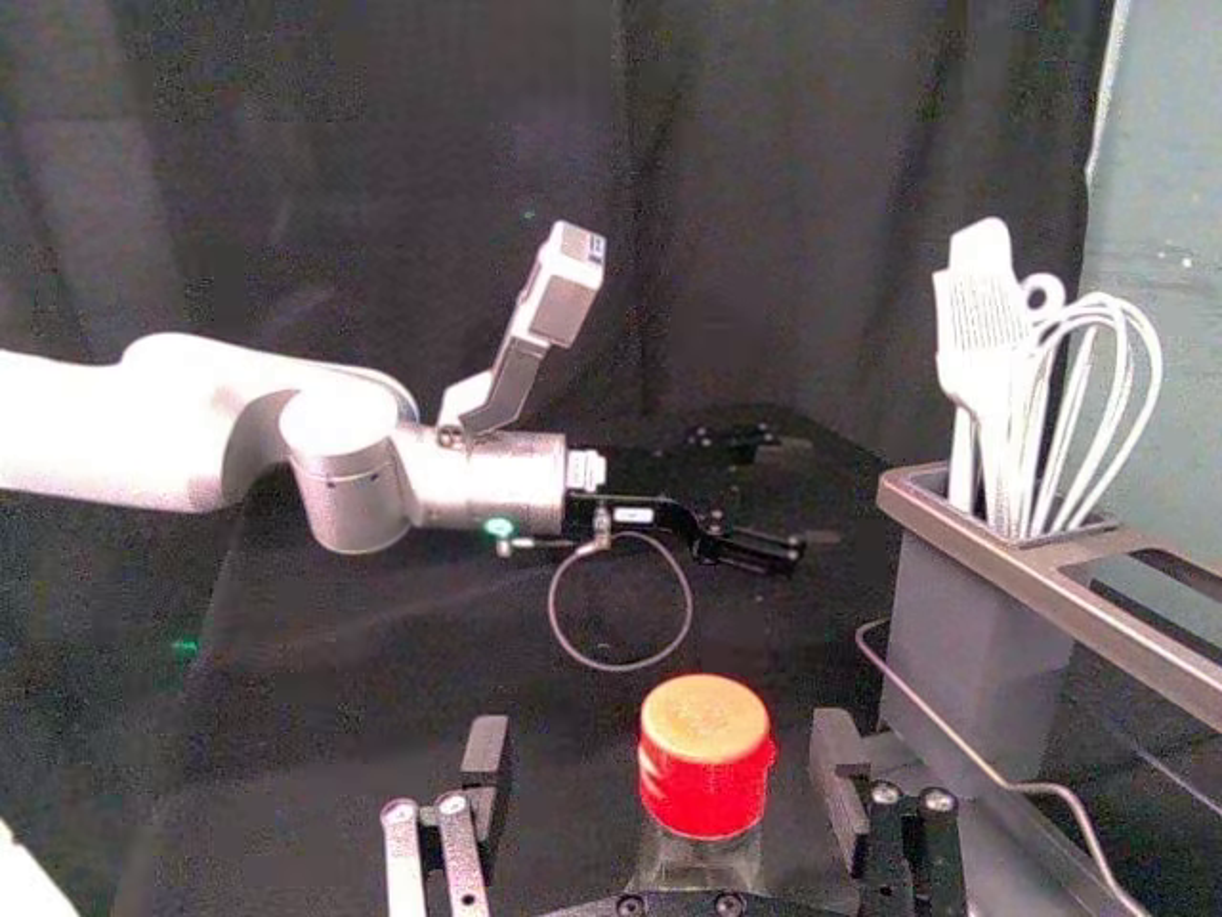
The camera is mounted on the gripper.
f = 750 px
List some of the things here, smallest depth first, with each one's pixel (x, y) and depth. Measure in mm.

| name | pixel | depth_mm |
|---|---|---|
| red-capped bottle | [707, 749] | 158 |
| white spatula | [982, 335] | 272 |
| gray utensil holder | [990, 665] | 278 |
| white spatula | [984, 247] | 295 |

